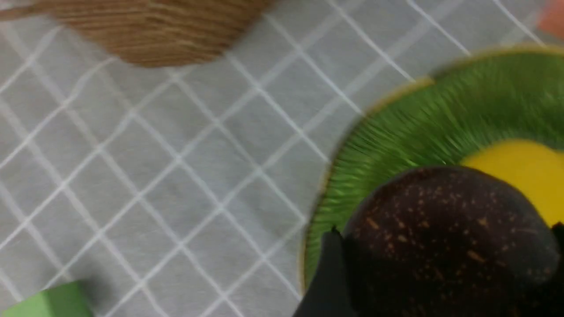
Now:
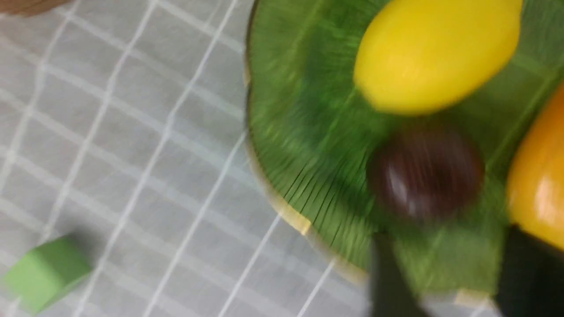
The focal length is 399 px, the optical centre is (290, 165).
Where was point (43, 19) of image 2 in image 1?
[147, 74]
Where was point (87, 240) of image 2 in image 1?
[98, 291]
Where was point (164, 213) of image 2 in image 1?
[189, 287]
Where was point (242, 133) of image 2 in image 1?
[294, 229]
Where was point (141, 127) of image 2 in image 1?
[198, 195]
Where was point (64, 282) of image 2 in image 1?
out of view
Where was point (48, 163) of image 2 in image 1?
[95, 202]
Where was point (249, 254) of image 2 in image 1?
out of view
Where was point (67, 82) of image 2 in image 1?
[146, 134]
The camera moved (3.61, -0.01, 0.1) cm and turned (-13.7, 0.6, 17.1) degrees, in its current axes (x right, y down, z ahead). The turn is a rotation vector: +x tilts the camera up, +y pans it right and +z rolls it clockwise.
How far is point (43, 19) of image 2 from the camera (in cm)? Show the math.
Same point in image 1: (147, 74)
Lens distortion: small
Corrected for the turn = (147, 74) rotated by (13.7, -0.6, -17.1) degrees = (95, 19)
Shift in x = 95 - 43 = 52 px
Pixels from centre = 95 - 290 = -195 px
Depth = (focal length × move right - pixels from centre × move ahead) / shift = (399 × 3.61 - (-195) × 0.1) / 52 = (1440.39 - (-19.5)) / 52 = 1459.89 / 52 = 28.1 cm
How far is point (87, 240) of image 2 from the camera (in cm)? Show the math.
Same point in image 1: (98, 291)
Lens distortion: small
Corrected for the turn = (98, 291) rotated by (13.7, -0.6, -17.1) degrees = (134, 241)
Shift in x = 134 - 87 = 47 px
Pixels from centre = 134 - 290 = -156 px
Depth = (focal length × move right - pixels from centre × move ahead) / shift = (399 × 3.61 - (-156) × 0.1) / 47 = (1440.39 - (-15.6)) / 47 = 1455.99 / 47 = 31.0 cm
